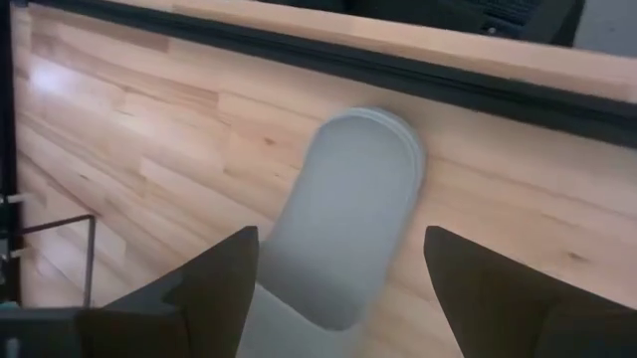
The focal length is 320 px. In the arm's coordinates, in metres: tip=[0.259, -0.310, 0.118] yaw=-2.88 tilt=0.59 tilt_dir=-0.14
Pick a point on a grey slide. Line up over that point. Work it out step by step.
Grey slide: pixel (325, 254)
Where the gripper would land: (432, 186)
Offset right in the image: about -0.066 m
Offset up in the image: about -0.053 m
Image right, in the arm's axes = (cos(yaw), sin(yaw)) = (cos(-2.88), sin(-2.88)) = (-0.966, -0.259)
Image up, in the arm's axes = (-sin(yaw), cos(yaw)) = (0.259, -0.966)
Move = offset right * image right + offset up * image up = -0.066 * (-0.966, -0.259) + (-0.053) * (0.259, -0.966) = (0.050, 0.068) m
Goal = tip + move = (0.259, -0.310) + (0.050, 0.068) = (0.309, -0.242) m
Length of the move = sqrt(0.050^2 + 0.068^2) = 0.084 m
Already lined up (within 0.02 m)? 0.084 >= 0.02, so no
